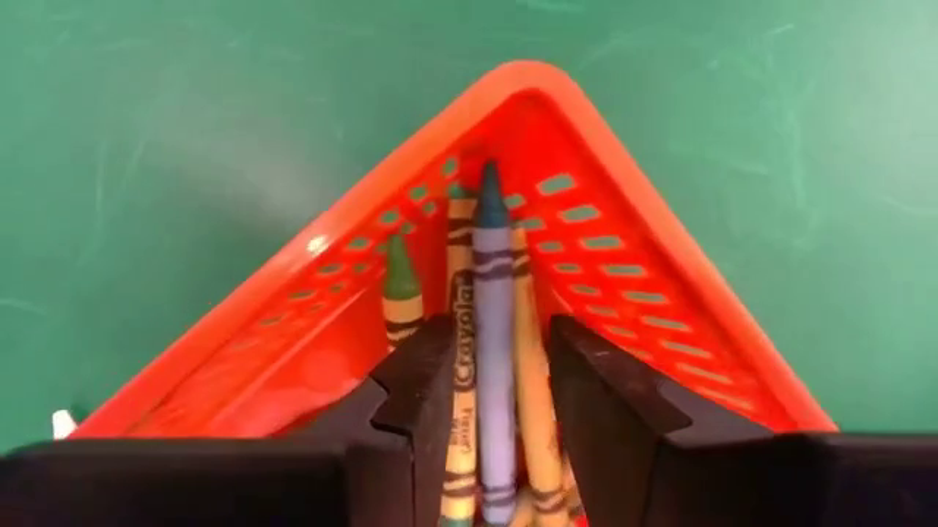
Which vertical image direction should the gripper follow to line up with the orange basket at pixel 616,278?
up
Which horizontal direction in the frame leads the green crayon at pixel 399,293 to the orange basket at pixel 616,278?
right
